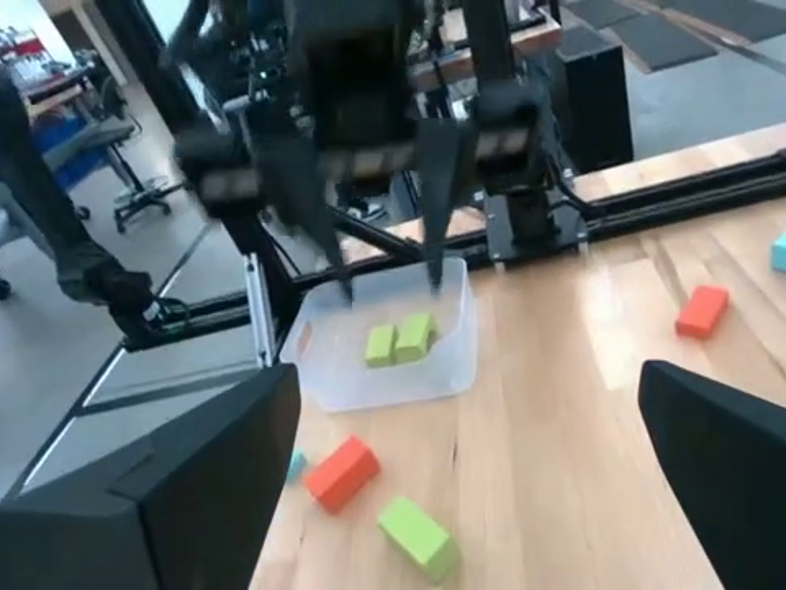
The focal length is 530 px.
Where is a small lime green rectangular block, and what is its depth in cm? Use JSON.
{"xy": [410, 526], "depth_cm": 40.1}
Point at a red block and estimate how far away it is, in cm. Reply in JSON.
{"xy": [709, 302], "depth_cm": 50.3}
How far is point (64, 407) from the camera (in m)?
2.333
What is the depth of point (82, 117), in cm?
379.6
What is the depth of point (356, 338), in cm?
63.3
